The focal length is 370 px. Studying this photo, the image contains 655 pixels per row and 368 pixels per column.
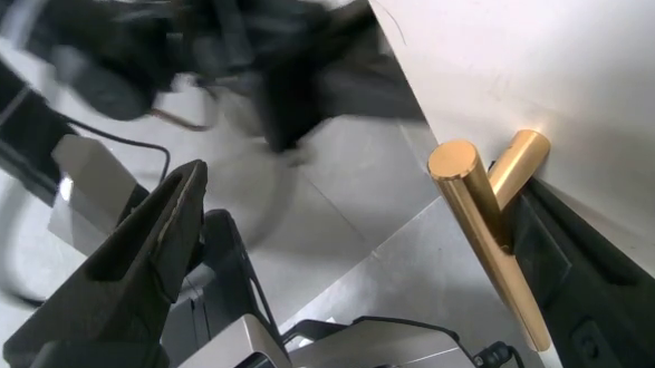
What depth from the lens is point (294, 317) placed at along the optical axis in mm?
985

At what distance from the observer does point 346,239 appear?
34.68 inches

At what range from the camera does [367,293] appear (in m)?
0.901

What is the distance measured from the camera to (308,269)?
0.900 m

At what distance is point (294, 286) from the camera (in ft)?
3.011

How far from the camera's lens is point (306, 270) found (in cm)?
90.0
